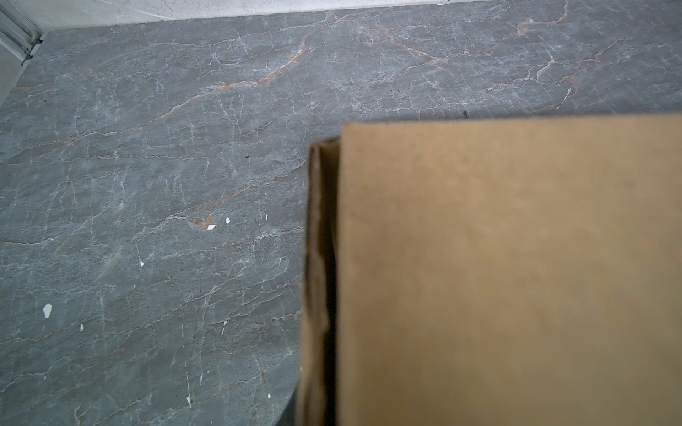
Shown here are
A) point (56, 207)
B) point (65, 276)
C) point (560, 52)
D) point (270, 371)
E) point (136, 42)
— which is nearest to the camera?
point (270, 371)

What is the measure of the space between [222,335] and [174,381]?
0.038 meters

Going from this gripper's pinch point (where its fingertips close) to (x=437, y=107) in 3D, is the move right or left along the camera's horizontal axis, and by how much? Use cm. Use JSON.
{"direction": "right", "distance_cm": 9.9}

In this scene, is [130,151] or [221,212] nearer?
[221,212]

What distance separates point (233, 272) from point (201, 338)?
0.150 ft

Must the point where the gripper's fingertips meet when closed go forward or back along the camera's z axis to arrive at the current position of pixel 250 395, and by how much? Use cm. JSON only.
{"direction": "forward", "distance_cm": 6.4}

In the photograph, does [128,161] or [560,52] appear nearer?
[128,161]

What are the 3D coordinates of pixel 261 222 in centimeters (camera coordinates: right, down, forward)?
(-6.8, 1.6, 20.3)

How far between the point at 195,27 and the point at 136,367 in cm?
34.8

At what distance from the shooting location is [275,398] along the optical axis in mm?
157

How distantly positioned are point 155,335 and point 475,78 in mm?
361

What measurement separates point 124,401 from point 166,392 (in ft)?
0.091

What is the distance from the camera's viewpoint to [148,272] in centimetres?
19.1

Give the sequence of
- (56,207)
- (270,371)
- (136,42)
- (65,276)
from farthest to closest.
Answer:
(136,42) > (56,207) > (65,276) > (270,371)

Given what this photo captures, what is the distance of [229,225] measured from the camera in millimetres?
203

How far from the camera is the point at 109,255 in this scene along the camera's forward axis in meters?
0.197

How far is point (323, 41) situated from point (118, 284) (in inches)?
11.91

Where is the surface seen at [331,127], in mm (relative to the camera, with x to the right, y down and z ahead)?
(-9, -70, 238)

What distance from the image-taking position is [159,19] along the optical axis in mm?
329

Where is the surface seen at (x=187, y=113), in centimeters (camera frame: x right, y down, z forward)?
(-16.2, -8.7, 25.2)

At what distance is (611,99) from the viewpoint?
0.788 ft

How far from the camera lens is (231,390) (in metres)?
0.159

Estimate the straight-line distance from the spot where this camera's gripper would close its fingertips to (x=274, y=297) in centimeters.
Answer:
10.1

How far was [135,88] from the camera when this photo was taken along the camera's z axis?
0.269 meters

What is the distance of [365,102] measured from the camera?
24.9 centimetres

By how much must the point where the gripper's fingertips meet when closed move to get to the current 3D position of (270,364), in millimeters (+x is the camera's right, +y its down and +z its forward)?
(-47, 54, 70)
